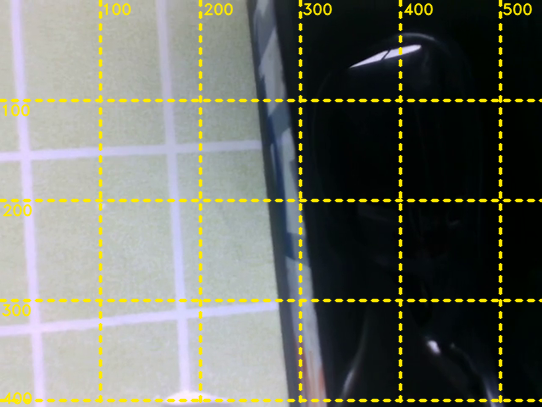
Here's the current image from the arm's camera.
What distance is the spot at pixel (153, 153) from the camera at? 15cm.
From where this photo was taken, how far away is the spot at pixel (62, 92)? 15cm.
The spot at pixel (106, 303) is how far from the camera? 15cm.
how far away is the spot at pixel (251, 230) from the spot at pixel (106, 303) 5cm.
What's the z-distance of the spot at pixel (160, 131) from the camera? 15cm.
